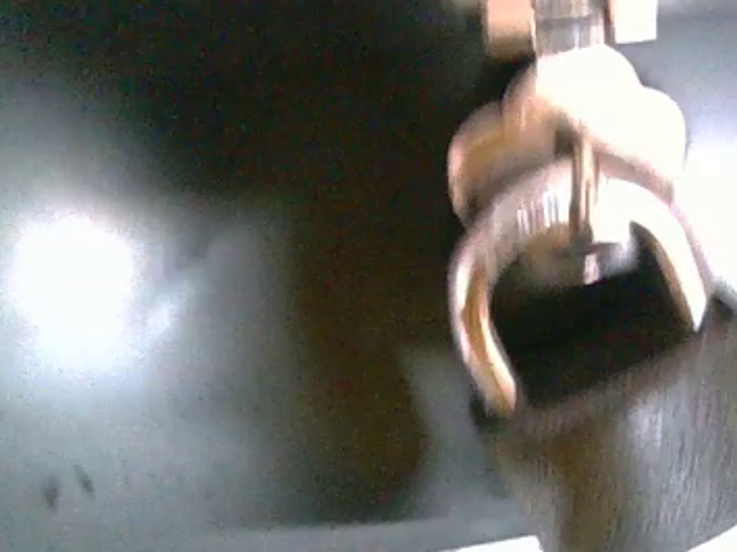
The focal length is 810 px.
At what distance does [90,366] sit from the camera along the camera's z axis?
285mm

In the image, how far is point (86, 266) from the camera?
27.2 cm

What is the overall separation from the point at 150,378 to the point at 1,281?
0.05m

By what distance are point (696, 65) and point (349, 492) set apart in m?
0.19

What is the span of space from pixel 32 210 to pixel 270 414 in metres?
0.10

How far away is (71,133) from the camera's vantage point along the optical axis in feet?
0.85

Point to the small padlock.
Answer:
(632, 416)

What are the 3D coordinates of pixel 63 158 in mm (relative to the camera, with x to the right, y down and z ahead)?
(-90, -34, 260)

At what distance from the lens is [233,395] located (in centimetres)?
29.2

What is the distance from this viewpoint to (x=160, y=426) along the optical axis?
0.29 m

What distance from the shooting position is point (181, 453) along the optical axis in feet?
0.98

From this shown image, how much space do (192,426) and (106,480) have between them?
3.7 centimetres

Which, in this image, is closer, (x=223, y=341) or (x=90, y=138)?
(x=90, y=138)

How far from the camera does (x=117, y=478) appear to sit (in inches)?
11.79

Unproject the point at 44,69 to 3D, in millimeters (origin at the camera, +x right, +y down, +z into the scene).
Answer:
(-91, -58, 252)

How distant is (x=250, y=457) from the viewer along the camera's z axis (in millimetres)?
299
